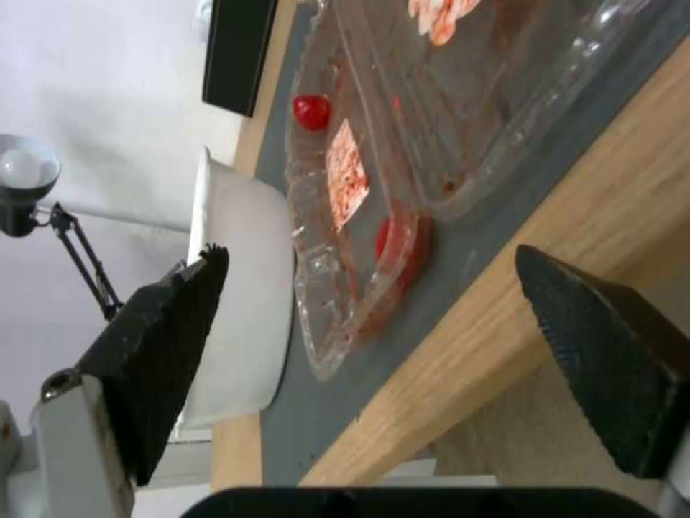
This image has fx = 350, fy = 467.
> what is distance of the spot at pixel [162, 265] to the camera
100.9 cm.
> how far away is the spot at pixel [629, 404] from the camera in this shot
7.7 cm.
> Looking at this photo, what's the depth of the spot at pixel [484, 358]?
14.2 cm.
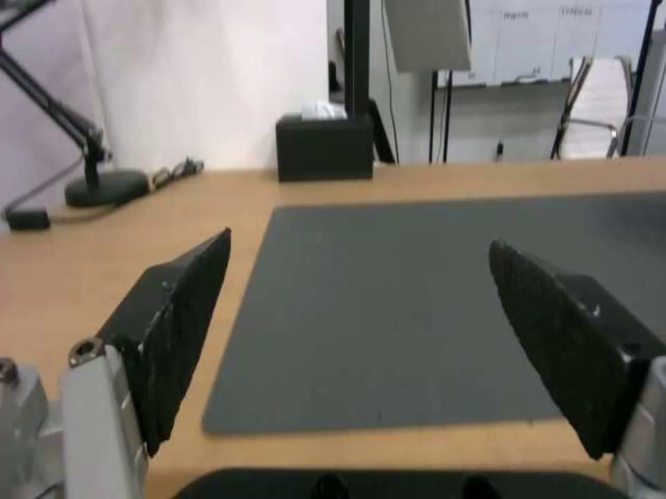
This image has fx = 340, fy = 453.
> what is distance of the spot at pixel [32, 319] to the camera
34.2 cm.
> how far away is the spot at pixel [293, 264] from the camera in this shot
41.2 cm.
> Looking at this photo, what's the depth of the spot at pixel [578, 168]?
75.2 cm.
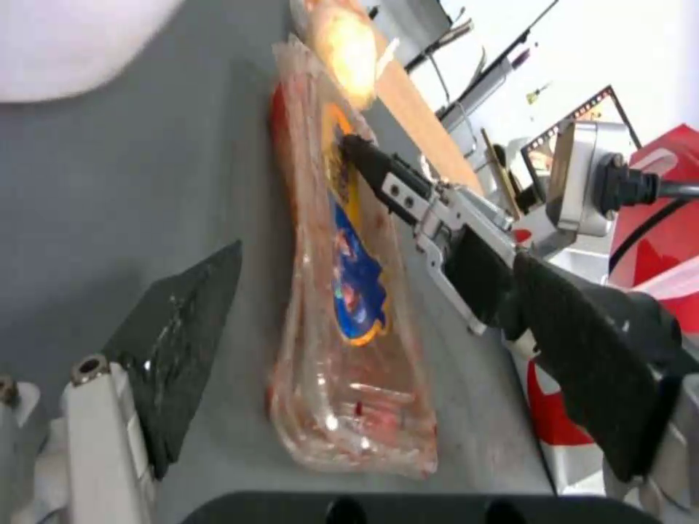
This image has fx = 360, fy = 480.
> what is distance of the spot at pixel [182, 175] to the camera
16.3 cm.
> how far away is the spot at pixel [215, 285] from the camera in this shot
10.9 cm.
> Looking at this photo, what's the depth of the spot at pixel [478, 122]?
346.9 cm.
